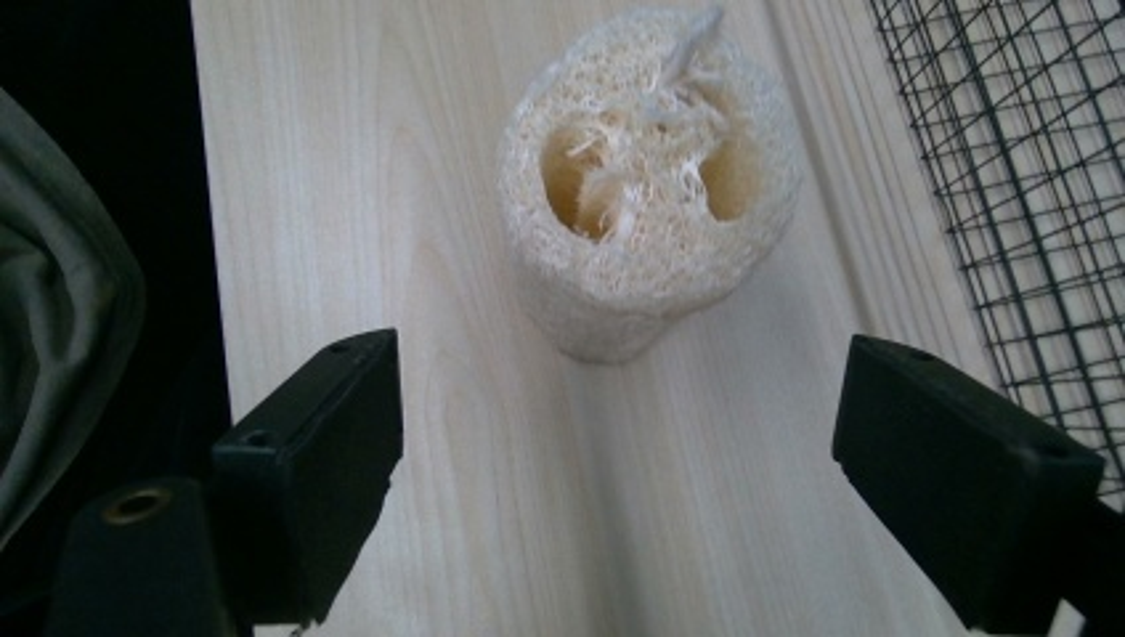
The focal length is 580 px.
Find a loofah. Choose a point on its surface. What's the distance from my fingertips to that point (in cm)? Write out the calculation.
Where the fingertips would meet: at (607, 351), depth: about 11.2 cm
Loofah: at (651, 179), depth: about 11.5 cm
Ahead = object depth - fingertip depth = 11.5 - 11.2 = 0.3 cm
Right of the fingertips: about 0.9 cm
Down from the fingertips: about -3.4 cm
Straight-line distance = sqrt(ahead^2 + right^2 + down^2) = sqrt(0.3^2 + 0.9^2 + (-3.4)^2) = 3.5 cm
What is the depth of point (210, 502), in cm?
6.3
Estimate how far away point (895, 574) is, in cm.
17.6
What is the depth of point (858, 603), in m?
0.175
